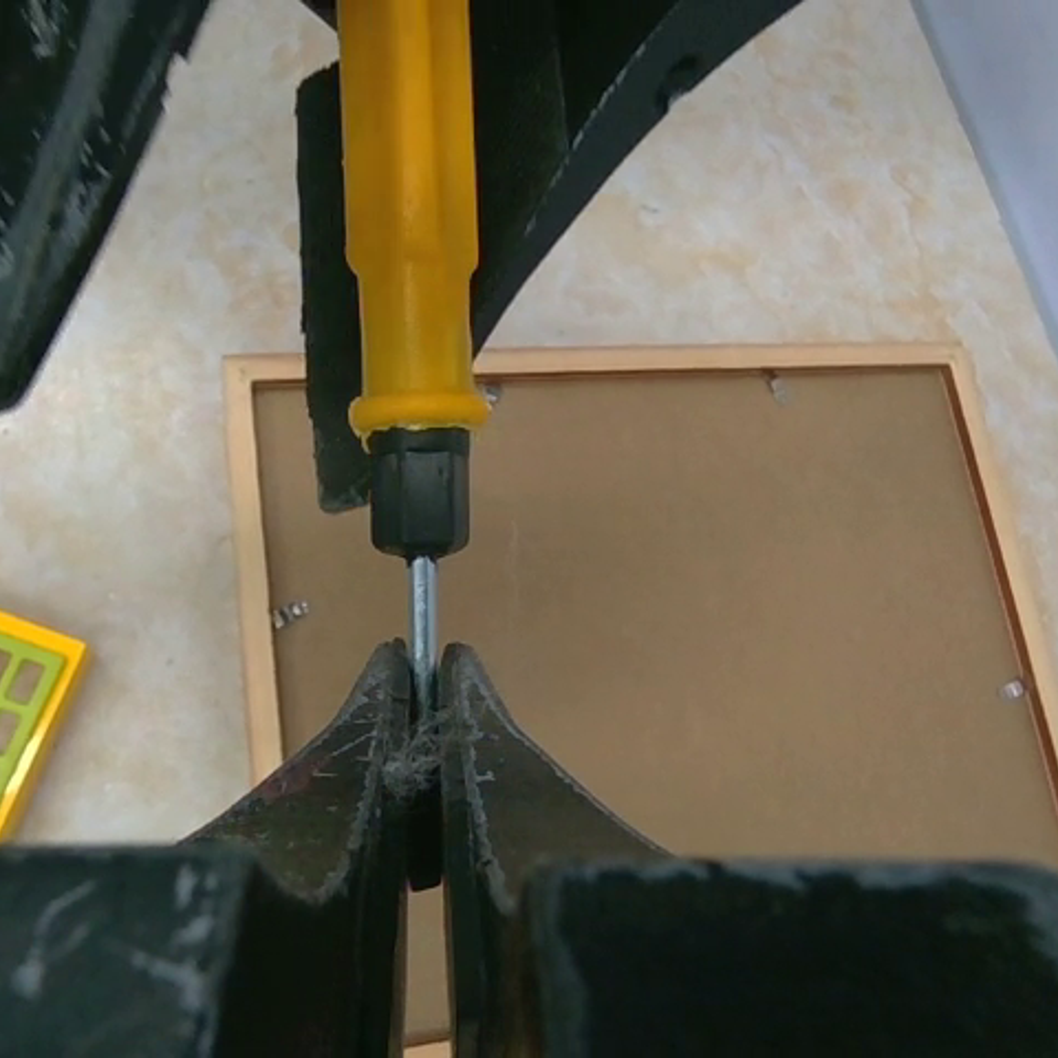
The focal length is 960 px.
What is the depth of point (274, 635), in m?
0.444
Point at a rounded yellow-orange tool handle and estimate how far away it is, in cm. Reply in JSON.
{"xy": [406, 111], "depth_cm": 12.1}
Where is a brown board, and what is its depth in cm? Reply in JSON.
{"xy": [726, 589], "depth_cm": 50.2}
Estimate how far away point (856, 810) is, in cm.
48.5
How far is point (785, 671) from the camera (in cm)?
49.7
